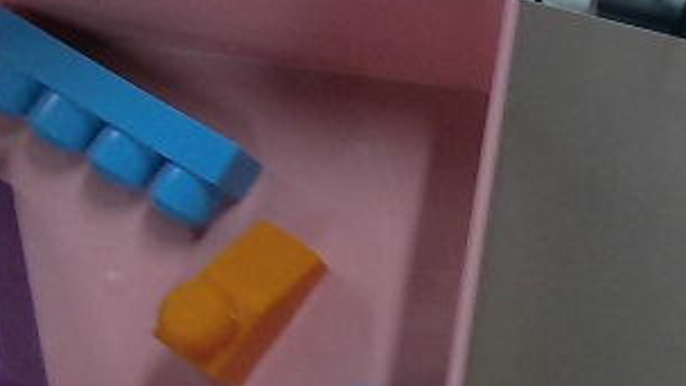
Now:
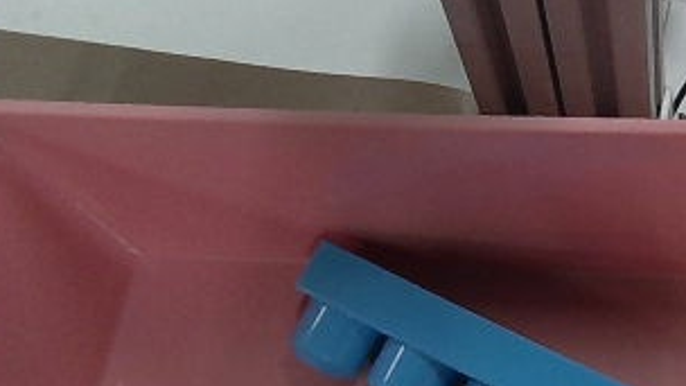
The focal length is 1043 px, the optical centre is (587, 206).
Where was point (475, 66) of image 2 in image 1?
out of view
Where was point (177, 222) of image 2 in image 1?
out of view
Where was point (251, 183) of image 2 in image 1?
out of view
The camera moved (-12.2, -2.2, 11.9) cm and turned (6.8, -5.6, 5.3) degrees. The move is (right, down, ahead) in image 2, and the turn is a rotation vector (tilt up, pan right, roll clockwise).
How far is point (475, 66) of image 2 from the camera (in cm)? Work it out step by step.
In image 1: out of view, so can't triangulate
Depth ~ 33.7 cm
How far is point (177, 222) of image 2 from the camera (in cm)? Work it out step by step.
In image 1: out of view, so can't triangulate
Depth ~ 37.0 cm
